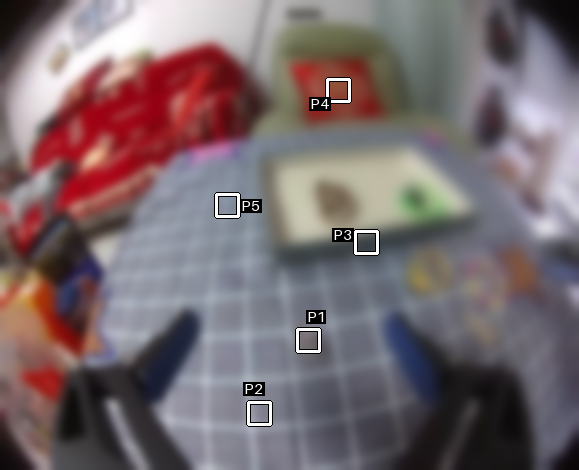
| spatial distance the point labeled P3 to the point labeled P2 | 19.4 cm |
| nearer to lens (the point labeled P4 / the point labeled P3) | the point labeled P3 |
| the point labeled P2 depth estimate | 14.2 cm |
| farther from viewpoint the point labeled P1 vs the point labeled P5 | the point labeled P5 |
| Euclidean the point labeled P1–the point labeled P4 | 108.3 cm |
